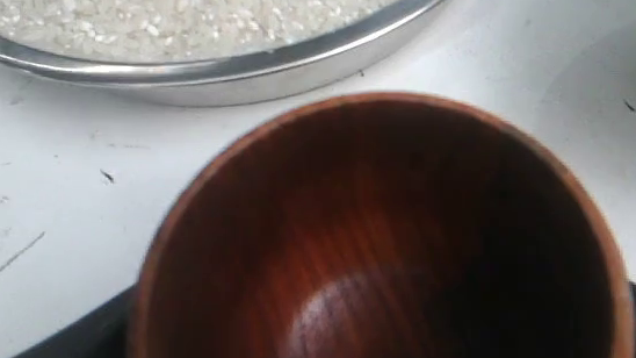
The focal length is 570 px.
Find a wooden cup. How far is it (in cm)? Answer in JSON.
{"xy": [381, 301], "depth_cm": 12.7}
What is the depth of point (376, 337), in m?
0.125
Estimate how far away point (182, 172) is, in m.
0.184
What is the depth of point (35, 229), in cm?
17.6
